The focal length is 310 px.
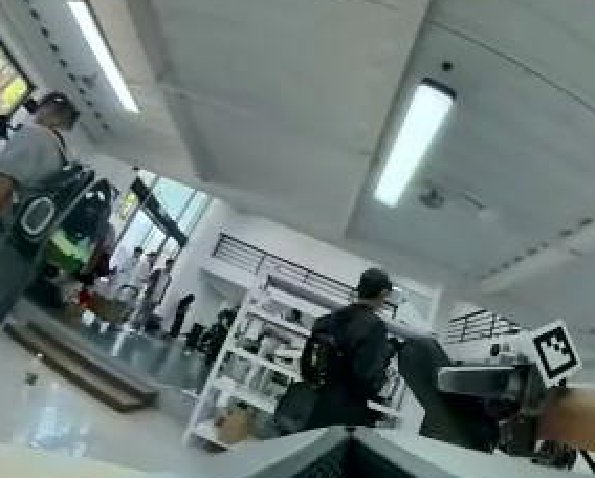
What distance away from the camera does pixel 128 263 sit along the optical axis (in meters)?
5.195

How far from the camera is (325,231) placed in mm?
3957

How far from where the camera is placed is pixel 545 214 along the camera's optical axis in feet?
7.215

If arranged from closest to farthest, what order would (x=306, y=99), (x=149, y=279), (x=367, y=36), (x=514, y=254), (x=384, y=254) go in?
(x=367, y=36) → (x=306, y=99) → (x=514, y=254) → (x=384, y=254) → (x=149, y=279)

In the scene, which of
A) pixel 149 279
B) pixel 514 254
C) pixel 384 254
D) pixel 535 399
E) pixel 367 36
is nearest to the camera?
pixel 535 399

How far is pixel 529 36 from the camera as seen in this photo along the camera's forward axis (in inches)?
49.07

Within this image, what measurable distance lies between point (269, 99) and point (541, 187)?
2314mm

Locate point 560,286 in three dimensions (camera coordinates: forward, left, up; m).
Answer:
(2.848, -2.983, -0.489)

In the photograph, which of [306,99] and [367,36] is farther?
[306,99]

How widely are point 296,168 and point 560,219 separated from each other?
257.6 cm

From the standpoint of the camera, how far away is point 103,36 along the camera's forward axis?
7.056 ft

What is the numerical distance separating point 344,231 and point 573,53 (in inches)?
118.85

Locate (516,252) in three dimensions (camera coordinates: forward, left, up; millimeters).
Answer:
(2824, -2268, -105)

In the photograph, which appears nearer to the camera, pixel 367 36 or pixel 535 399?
pixel 535 399

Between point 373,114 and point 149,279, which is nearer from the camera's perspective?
point 373,114

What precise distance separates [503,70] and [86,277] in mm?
5855

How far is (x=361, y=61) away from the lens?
1.921m

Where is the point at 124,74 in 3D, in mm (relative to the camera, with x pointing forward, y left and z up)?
(3076, 1851, 1744)

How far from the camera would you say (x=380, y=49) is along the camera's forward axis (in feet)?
5.850

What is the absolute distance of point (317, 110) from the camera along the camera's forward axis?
248.1 centimetres

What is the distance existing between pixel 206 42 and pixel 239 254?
363.4cm

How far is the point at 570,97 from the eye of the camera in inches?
53.34

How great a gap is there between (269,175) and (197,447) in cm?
296.3
